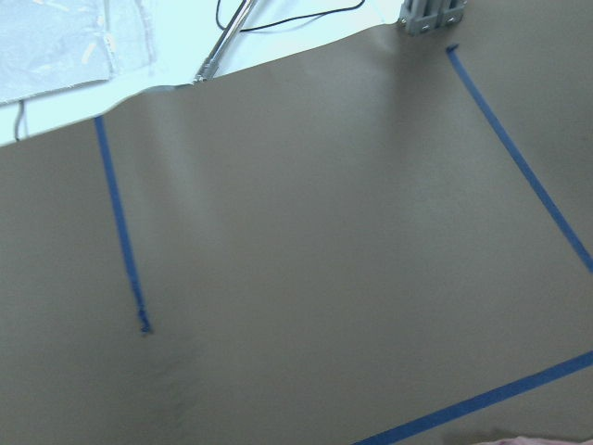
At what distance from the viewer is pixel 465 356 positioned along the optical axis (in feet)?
1.188

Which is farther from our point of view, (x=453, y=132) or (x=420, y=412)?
(x=453, y=132)

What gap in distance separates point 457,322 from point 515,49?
12.73 inches

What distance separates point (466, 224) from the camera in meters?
0.408

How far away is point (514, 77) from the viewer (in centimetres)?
47.2

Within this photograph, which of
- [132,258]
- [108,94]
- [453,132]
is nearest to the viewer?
[132,258]

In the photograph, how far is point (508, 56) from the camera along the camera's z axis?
484 mm

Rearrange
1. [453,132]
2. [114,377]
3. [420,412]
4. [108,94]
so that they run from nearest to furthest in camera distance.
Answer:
[420,412], [114,377], [453,132], [108,94]

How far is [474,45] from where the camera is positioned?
1.614ft

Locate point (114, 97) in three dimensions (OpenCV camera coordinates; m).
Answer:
(-0.266, -0.186, 0.629)

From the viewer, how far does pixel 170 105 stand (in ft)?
1.584

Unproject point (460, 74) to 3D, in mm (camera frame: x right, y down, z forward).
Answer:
(181, -167, 477)

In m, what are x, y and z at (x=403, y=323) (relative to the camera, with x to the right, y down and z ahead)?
(0.093, 0.085, 0.376)

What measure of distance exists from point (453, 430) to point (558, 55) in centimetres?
41.6

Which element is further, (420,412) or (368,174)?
(368,174)

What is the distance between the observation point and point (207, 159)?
0.454m

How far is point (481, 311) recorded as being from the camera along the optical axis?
0.377 m

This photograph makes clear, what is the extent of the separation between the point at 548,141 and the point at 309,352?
32.1cm

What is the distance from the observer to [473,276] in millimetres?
389

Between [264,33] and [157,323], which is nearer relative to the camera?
[157,323]

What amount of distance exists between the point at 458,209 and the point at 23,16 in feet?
2.398

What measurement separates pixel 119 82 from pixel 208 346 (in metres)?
0.451

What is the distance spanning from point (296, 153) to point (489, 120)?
207mm
